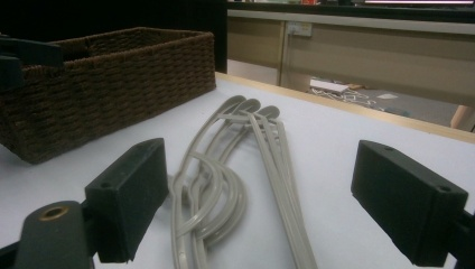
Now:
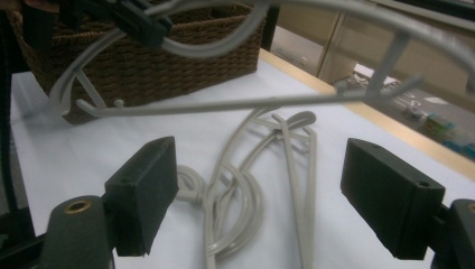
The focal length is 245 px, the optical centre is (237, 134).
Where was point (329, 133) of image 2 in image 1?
[295, 122]
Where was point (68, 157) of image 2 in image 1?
[32, 194]
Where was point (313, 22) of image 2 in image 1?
[262, 50]
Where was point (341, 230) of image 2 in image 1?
[326, 196]
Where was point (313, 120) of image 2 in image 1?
[277, 114]
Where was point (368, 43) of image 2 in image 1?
[314, 57]
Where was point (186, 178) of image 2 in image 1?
hidden
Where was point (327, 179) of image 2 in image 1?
[302, 158]
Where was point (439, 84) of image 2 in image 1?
[384, 79]
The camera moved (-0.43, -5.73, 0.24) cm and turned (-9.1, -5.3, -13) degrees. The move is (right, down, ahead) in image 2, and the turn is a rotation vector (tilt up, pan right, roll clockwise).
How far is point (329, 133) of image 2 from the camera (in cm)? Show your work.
Same point in image 1: (295, 122)
Lens distortion: small
Without the rotation = (295, 122) rotated by (9.1, 5.3, 13) degrees = (326, 99)
Parallax in y = 99 - 133 = -34 px
Pixels from centre = 99 - 134 = -35 px
Depth = (focal length * move down - pixels from centre * move ahead) / parallax = (245 * (-5.73) - (-35) * 0.24) / (-34) = (-1403.85 - (-8.4)) / (-34) = -1395.45 / (-34) = 41.0 cm
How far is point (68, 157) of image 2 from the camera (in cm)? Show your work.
Same point in image 1: (32, 194)
Lens distortion: small
Without the rotation = (32, 194) rotated by (9.1, 5.3, 13) degrees = (66, 111)
Parallax in y = 111 - 157 = -46 px
Pixels from centre = 111 - 134 = -23 px
Depth = (focal length * move down - pixels from centre * move ahead) / parallax = (245 * (-5.73) - (-23) * 0.24) / (-46) = (-1403.85 - (-5.52)) / (-46) = -1398.33 / (-46) = 30.4 cm
